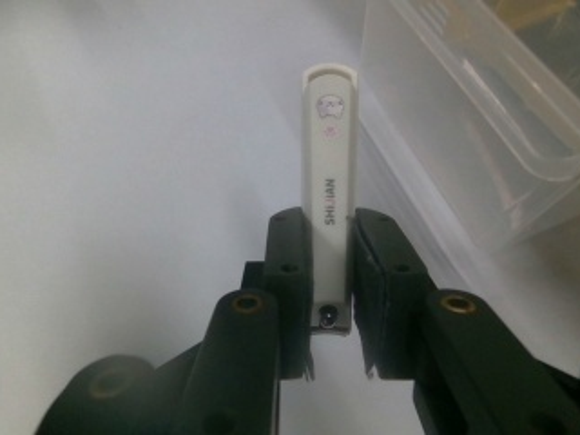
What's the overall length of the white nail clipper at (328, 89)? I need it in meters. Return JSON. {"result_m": 0.060}
